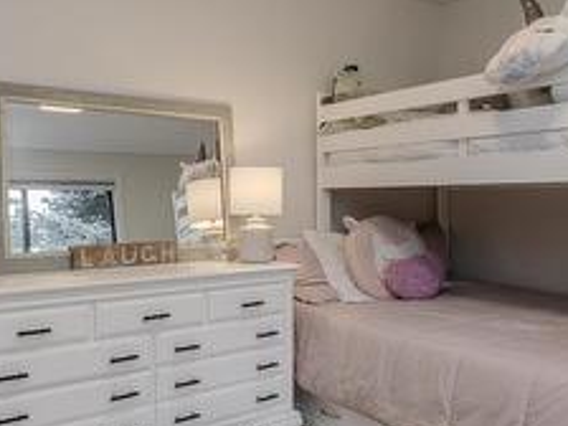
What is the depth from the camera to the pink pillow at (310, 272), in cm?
291.8
